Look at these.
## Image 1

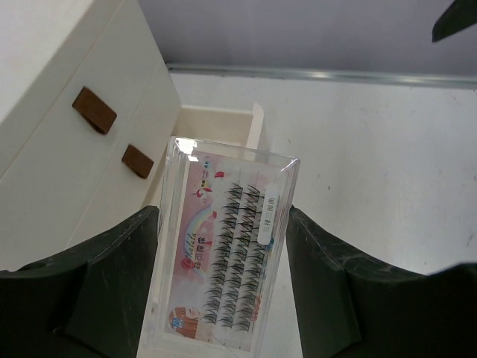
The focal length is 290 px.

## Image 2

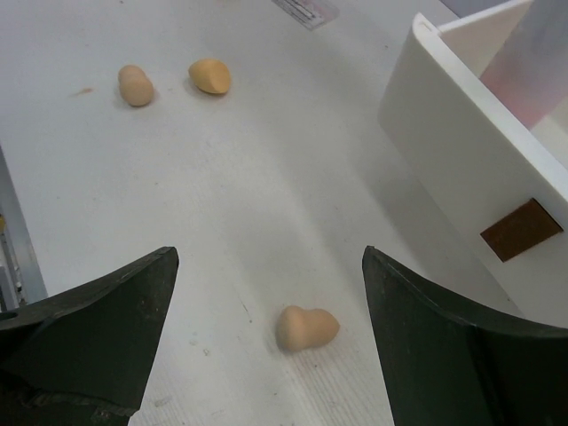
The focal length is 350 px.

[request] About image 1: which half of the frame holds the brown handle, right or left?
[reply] left
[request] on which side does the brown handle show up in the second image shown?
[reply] right
